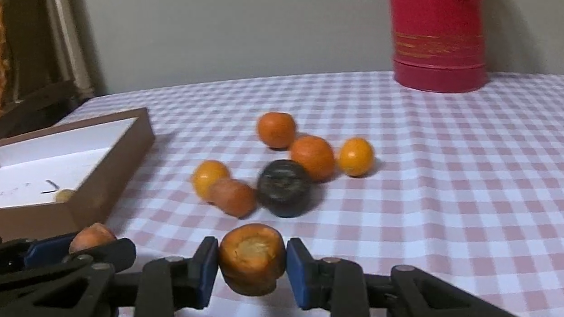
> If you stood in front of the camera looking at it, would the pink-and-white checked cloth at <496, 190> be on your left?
yes
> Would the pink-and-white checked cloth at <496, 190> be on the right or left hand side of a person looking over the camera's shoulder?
right
